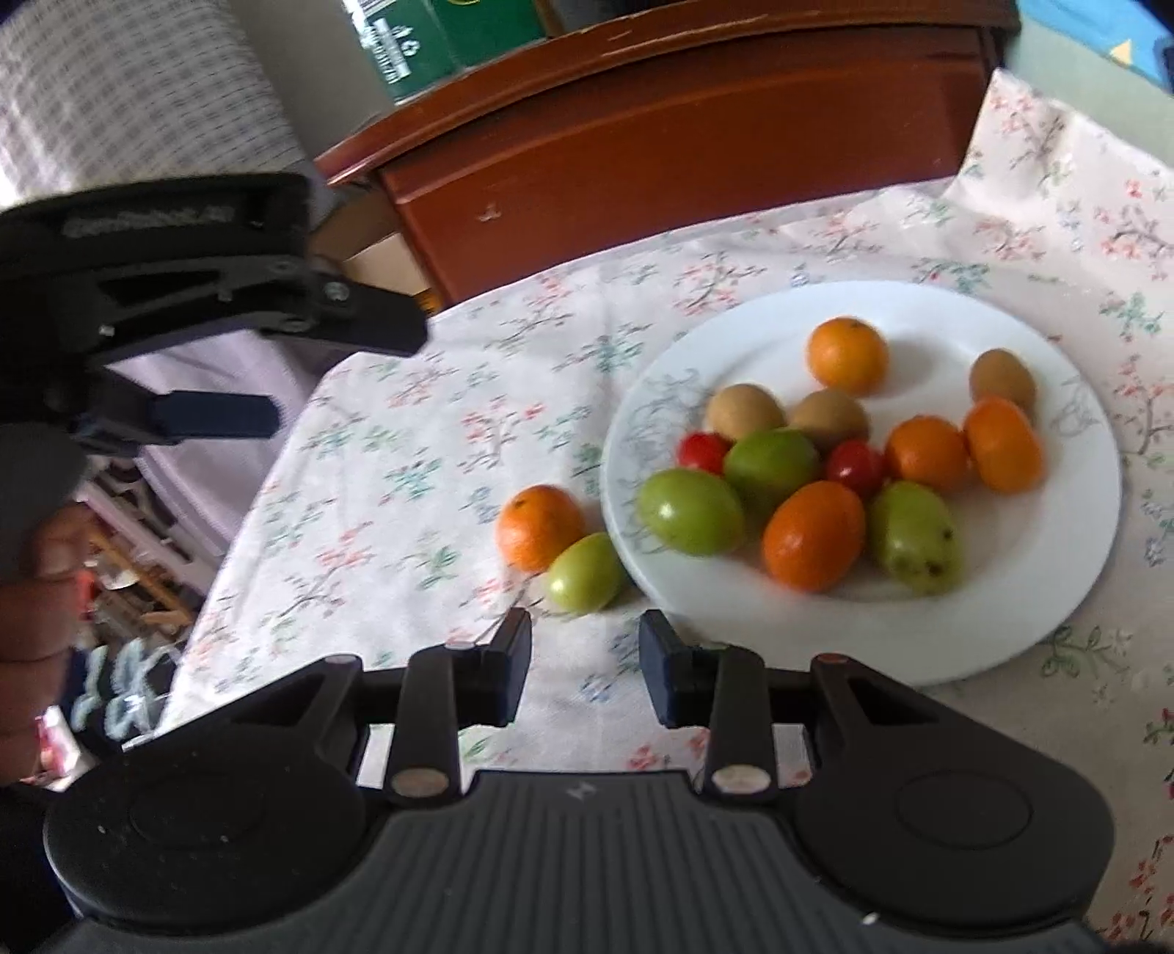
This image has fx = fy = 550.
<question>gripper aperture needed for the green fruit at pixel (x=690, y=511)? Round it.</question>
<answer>Around 3 cm, I'd say.</answer>
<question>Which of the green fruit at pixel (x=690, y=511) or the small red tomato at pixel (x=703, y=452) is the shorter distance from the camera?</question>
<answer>The green fruit is closer to the camera.</answer>
